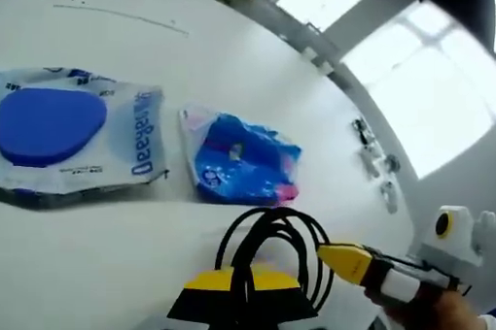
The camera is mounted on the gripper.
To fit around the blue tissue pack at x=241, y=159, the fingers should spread 3.0 inches.
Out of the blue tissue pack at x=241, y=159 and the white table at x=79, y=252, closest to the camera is the white table.
